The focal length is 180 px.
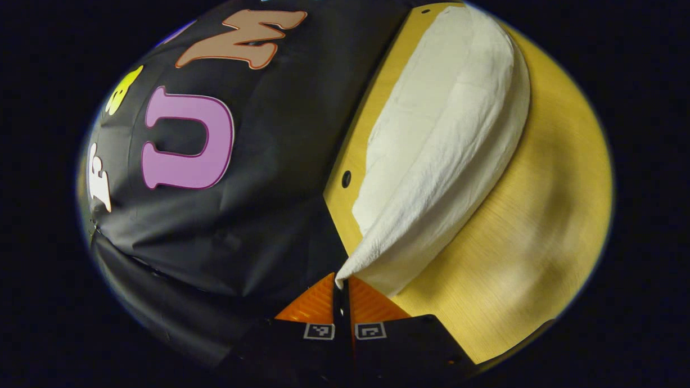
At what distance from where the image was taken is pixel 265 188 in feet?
1.545

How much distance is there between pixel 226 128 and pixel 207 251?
411mm

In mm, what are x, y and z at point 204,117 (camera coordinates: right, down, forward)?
(-326, -203, 285)

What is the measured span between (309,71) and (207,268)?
2.384 feet

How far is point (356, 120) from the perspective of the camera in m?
0.498

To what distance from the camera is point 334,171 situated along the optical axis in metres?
0.573

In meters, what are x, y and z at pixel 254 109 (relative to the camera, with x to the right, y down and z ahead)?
(-0.217, -0.230, 0.348)

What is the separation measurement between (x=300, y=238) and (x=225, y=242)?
0.814 feet

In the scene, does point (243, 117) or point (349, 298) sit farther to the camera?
point (243, 117)

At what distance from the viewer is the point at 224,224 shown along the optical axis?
0.437m

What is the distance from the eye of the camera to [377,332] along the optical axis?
5.6 cm

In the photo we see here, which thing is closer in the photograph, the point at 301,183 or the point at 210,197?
the point at 210,197

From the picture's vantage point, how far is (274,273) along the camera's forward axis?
495mm

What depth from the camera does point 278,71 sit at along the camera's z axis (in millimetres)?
323

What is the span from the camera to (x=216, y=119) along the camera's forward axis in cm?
30.5

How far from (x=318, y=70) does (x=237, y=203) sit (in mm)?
473

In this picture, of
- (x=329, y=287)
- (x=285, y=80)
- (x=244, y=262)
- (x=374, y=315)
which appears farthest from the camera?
(x=244, y=262)

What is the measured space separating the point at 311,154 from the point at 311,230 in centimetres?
28.2

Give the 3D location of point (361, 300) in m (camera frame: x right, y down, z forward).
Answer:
(0.010, 0.074, 0.092)

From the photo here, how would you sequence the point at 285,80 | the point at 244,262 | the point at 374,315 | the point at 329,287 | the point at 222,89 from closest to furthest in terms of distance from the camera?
the point at 374,315, the point at 329,287, the point at 222,89, the point at 285,80, the point at 244,262

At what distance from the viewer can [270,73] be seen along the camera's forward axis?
0.317 meters

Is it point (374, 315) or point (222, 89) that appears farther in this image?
point (222, 89)

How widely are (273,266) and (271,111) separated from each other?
1.683 feet
